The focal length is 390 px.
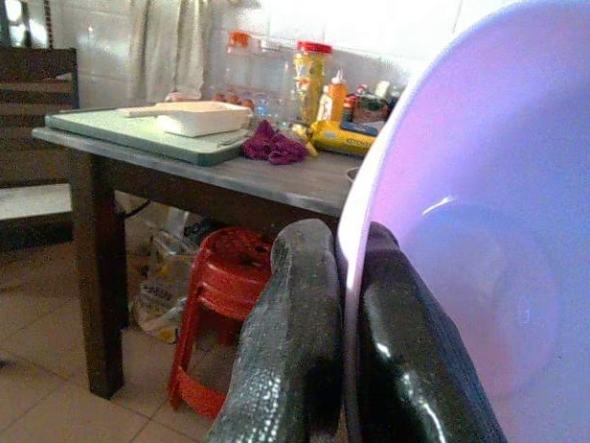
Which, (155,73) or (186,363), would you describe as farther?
(155,73)

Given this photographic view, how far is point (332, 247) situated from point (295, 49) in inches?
46.99

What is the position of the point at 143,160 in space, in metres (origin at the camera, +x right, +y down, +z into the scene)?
(-0.264, -0.106, 0.669)

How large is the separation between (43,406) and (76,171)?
2.070 ft

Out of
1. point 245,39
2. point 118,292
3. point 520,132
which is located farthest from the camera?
point 245,39

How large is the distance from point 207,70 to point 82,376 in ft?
3.280

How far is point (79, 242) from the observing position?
85.3 centimetres

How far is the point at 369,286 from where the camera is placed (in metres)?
0.067

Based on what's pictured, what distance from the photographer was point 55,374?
1066 millimetres

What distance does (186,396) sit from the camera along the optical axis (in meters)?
0.967

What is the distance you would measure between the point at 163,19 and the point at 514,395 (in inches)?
55.60

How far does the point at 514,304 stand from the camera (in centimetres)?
14.1

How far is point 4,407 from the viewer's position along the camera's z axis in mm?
961

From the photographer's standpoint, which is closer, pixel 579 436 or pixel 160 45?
pixel 579 436

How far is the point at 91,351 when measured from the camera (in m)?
0.977

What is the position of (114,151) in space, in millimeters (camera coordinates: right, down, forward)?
(-321, -125, 684)

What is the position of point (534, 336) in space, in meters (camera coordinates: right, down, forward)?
(0.088, 0.042, 0.142)

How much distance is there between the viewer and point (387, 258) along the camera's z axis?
72 mm

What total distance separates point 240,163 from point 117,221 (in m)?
0.349

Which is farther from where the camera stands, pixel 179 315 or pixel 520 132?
pixel 179 315

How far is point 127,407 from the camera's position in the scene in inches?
39.70

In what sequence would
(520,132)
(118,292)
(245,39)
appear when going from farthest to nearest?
(245,39), (118,292), (520,132)

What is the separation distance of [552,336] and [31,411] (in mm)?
1185
